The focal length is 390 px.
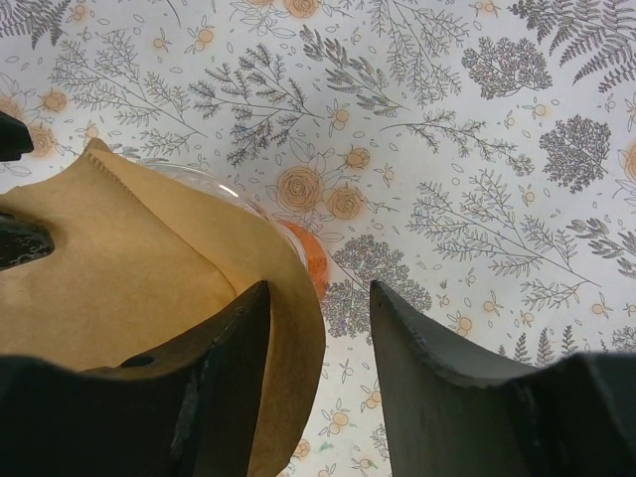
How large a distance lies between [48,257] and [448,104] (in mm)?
302

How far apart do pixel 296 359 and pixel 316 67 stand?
0.886 ft

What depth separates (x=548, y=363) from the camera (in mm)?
319

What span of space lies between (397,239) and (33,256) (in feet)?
0.840

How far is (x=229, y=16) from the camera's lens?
33.5 cm

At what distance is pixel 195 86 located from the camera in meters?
0.336

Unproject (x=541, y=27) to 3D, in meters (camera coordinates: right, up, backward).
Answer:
(0.182, 0.179, -0.320)

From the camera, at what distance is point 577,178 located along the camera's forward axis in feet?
1.044

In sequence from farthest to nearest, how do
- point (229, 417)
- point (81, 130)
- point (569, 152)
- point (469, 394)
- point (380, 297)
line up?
point (81, 130) → point (569, 152) → point (380, 297) → point (229, 417) → point (469, 394)

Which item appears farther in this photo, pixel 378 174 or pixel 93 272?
pixel 378 174

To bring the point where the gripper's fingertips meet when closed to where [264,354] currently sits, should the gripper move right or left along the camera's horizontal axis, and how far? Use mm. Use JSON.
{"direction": "left", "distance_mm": 18}

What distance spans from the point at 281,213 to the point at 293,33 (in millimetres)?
155

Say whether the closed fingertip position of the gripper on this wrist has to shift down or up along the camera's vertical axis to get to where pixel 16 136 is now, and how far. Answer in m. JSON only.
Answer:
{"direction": "up", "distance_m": 0.058}

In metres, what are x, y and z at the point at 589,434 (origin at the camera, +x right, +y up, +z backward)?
(0.023, -0.016, -0.033)

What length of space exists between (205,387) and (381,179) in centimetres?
27.8

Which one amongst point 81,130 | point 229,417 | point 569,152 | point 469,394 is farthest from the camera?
point 81,130

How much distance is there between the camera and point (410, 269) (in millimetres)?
326

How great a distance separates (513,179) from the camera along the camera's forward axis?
12.65 inches

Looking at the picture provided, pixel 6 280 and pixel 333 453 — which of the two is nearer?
pixel 6 280

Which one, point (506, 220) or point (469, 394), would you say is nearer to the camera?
point (469, 394)

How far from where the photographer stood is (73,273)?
0.142 m

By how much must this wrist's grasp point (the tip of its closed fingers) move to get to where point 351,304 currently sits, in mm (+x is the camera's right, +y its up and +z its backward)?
(27, -33, -180)

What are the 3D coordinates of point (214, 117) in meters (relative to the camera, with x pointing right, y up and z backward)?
(-0.093, 0.108, -0.336)

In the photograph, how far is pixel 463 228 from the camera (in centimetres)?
32.4

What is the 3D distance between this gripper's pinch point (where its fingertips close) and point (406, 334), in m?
0.062

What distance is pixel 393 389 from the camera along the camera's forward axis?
0.105 metres

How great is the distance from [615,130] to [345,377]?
0.303m
